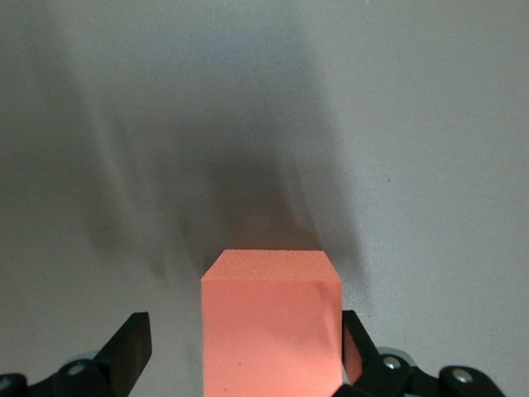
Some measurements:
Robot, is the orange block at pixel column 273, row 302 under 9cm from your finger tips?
yes
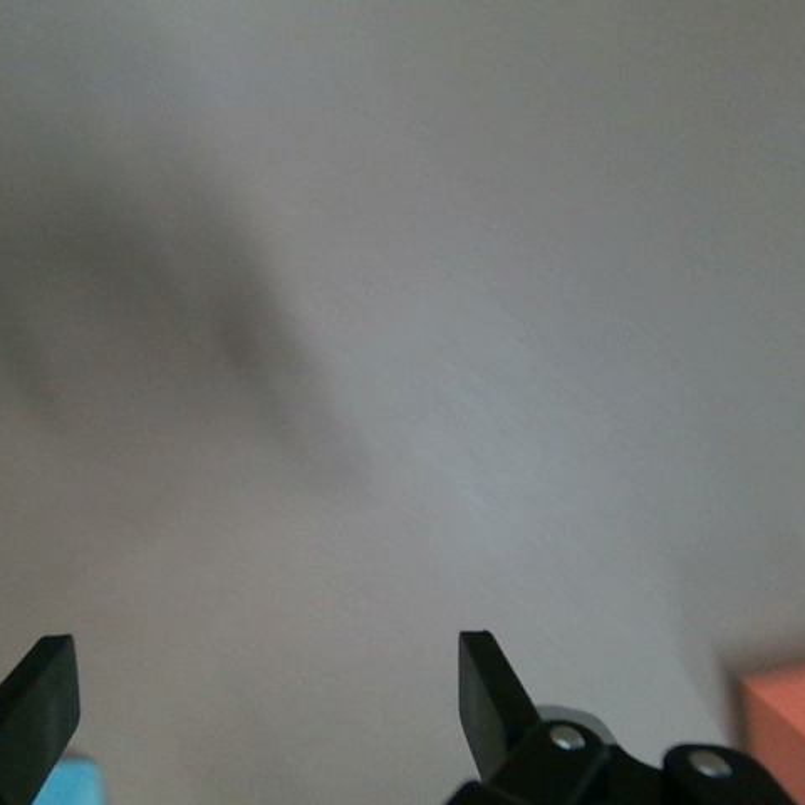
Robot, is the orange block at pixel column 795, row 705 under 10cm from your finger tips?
no
